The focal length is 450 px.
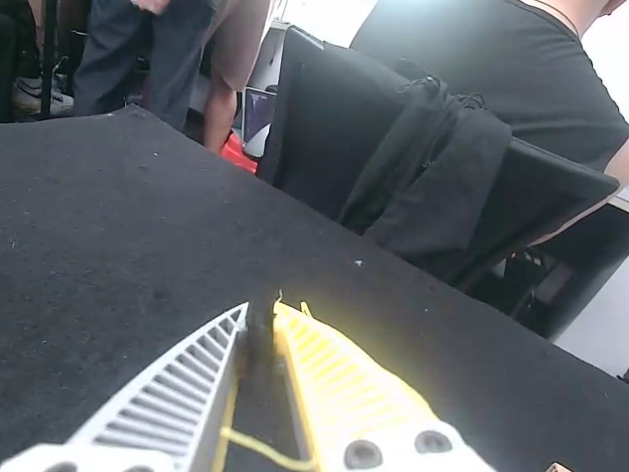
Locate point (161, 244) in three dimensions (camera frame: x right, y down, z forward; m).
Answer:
(-0.129, 0.008, 0.377)

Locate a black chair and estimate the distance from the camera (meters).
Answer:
(318, 127), 0.630 meters

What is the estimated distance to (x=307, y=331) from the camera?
4.61 inches

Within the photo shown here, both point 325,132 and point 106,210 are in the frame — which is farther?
point 325,132

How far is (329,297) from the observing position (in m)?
0.400

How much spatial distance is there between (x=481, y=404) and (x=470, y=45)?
0.489 metres

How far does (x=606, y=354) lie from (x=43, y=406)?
1.964 meters

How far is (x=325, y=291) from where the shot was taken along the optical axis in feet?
1.328

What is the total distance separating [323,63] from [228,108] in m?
1.127

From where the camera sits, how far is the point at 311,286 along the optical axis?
0.403 m

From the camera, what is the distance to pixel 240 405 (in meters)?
0.274

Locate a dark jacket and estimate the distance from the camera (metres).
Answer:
[432, 187], 0.540 metres

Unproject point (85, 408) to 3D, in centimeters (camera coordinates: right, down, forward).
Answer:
(-12.3, 9.3, 24.1)

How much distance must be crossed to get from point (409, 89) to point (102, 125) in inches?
14.47

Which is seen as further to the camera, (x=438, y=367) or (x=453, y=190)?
(x=453, y=190)

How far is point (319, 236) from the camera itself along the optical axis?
48.3cm

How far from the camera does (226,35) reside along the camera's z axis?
1.460m

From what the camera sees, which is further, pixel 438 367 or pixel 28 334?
pixel 438 367

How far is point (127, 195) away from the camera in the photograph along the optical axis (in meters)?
0.421
